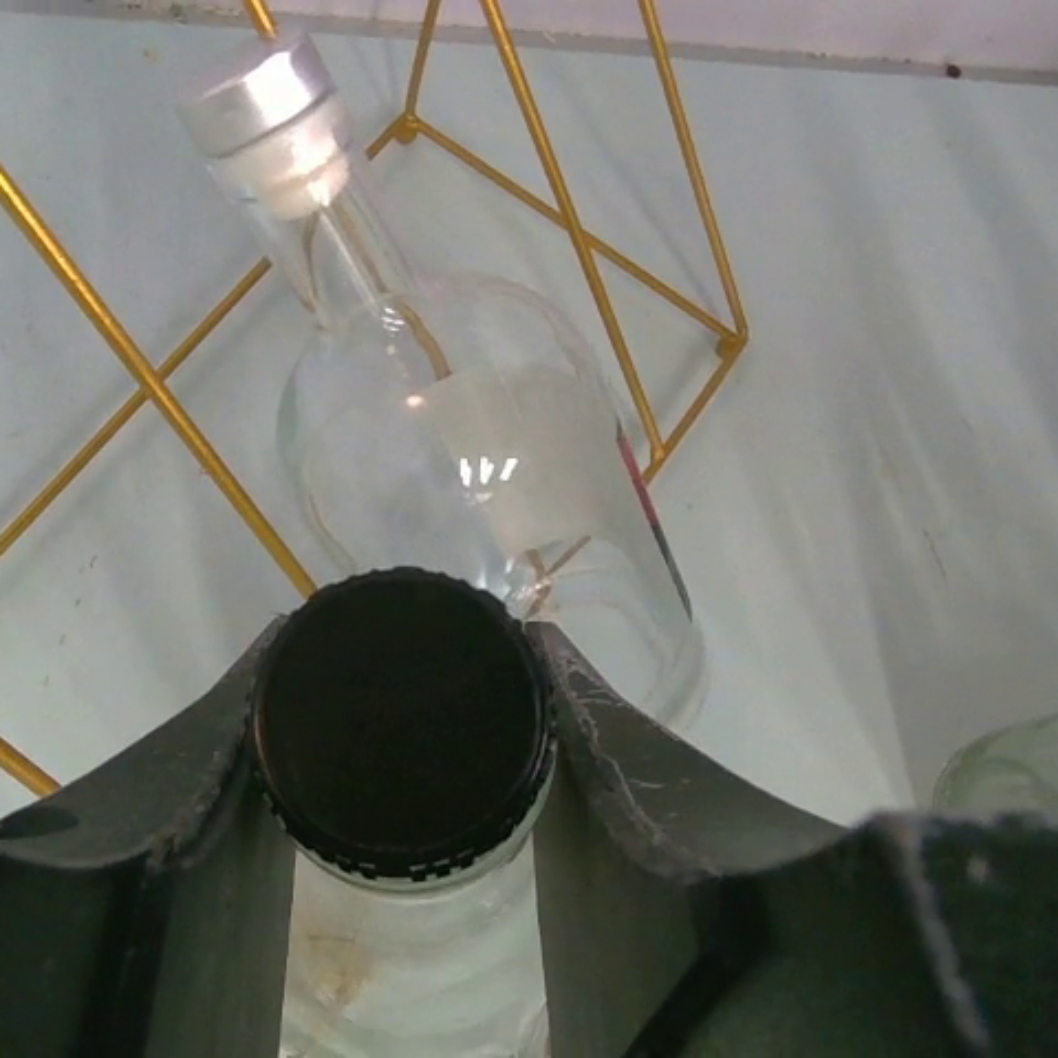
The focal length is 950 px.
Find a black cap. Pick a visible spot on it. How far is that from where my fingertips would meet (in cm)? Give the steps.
Where the fingertips would meet: at (422, 644), depth ~ 14.9 cm
Black cap: at (402, 739), depth ~ 9.5 cm
Forward = object depth - fingertip depth = 9.5 - 14.9 = -5.4 cm
Right of the fingertips ~ -0.1 cm
Down from the fingertips ~ 0.3 cm
Straight-line distance = sqrt(forward**2 + right**2 + down**2) = sqrt((-5.4)**2 + (-0.1)**2 + 0.3**2) = 5.4 cm
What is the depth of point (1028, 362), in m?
0.517
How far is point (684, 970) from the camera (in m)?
0.058
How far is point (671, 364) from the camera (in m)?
0.458
